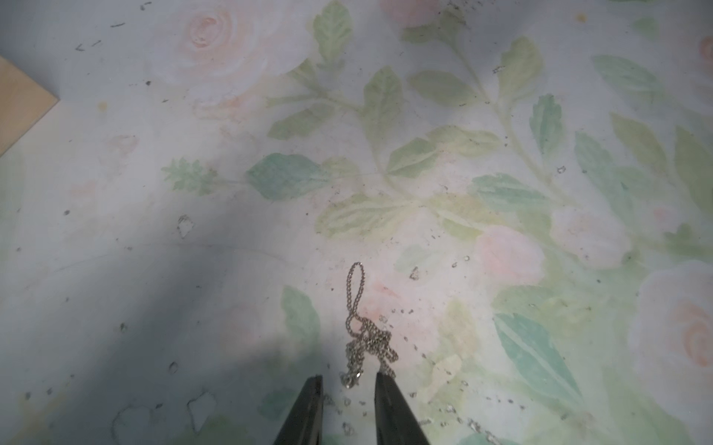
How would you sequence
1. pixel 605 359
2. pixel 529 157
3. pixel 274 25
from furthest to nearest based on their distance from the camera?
pixel 274 25, pixel 529 157, pixel 605 359

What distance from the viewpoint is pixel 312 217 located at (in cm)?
14.5

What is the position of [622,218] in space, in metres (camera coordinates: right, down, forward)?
(0.159, -0.011, 0.145)

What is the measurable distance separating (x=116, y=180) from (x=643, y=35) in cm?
36.3

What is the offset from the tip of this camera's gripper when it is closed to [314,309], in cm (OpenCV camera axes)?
(-1.8, -1.5, 3.8)

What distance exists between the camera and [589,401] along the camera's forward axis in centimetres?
12.3

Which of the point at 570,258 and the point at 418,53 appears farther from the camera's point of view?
the point at 418,53

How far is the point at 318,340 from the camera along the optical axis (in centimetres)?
12.9

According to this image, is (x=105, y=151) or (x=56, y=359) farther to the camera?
(x=105, y=151)

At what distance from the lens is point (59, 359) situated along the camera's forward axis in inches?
5.05

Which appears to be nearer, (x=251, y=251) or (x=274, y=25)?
(x=251, y=251)

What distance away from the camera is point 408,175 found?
0.151 meters

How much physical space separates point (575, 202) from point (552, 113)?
58mm

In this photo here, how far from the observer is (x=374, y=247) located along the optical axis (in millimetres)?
141

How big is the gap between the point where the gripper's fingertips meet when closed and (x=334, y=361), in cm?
3.3

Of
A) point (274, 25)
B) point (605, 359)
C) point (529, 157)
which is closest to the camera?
point (605, 359)

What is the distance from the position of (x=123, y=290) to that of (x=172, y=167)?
0.071 m

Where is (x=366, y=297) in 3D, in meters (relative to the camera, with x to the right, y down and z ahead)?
(0.010, 0.030, 0.134)

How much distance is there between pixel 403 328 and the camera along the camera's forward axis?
131 millimetres

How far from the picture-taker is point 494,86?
16.6 centimetres

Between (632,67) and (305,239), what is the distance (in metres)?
0.246

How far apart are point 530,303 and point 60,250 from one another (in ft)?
0.865

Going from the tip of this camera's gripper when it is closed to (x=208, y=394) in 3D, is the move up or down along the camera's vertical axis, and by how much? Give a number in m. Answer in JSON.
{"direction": "down", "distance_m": 0.022}

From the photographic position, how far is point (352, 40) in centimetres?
17.5

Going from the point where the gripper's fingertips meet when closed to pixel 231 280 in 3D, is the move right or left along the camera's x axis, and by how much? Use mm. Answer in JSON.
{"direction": "left", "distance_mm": 64}

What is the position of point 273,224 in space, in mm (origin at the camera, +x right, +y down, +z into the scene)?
(-43, -7, 144)

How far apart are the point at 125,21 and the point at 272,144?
14.7cm
